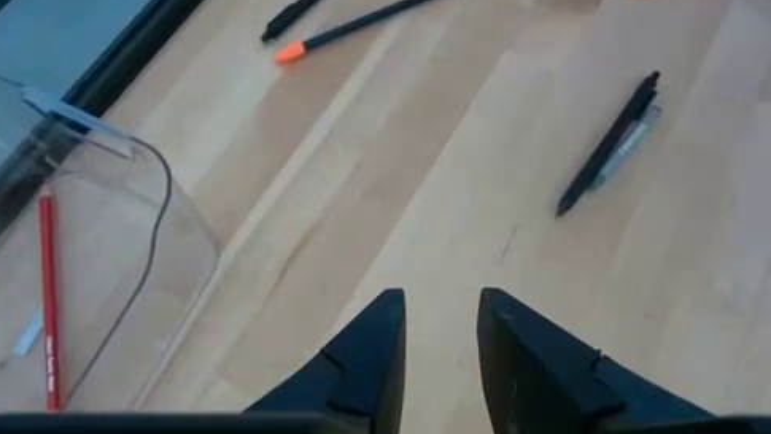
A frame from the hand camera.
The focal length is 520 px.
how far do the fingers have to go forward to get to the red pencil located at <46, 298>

0.210 m.

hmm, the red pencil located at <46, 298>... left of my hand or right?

Left.

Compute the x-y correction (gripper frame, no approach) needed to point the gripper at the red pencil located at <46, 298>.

0.245 m to the left, 0.105 m down.

